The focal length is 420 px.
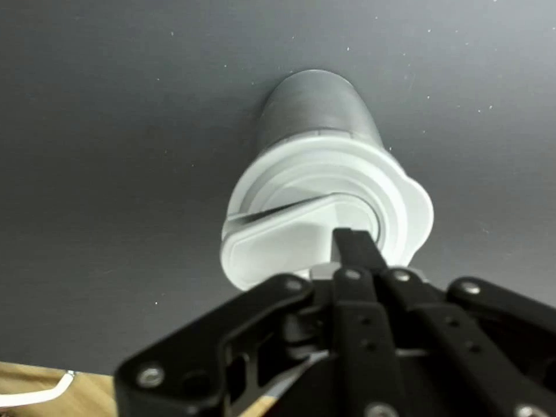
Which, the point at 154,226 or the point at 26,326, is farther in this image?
the point at 26,326

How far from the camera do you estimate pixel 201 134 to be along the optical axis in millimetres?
418

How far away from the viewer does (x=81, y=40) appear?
38.9cm

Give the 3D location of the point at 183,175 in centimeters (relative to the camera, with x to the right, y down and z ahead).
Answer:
(-9.7, -3.4, 43.7)

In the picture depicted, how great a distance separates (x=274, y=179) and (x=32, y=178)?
370mm

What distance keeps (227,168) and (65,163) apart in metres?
0.169

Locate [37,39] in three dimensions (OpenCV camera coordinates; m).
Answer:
(-0.221, -0.155, 0.391)

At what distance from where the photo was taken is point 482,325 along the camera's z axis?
11.4cm

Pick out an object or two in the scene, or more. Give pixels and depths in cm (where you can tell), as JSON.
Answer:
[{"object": "pale lid", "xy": [321, 165], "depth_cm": 18.1}, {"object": "flask", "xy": [317, 107]}]

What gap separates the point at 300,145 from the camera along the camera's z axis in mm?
182

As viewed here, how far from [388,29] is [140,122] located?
0.808 feet

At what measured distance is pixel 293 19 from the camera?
37.1cm

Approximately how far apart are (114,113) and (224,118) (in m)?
0.108

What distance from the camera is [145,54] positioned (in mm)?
390

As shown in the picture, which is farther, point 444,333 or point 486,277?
point 486,277

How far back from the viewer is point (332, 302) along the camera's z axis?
0.118 metres

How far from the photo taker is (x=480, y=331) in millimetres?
94

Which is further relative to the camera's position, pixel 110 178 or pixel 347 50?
pixel 110 178
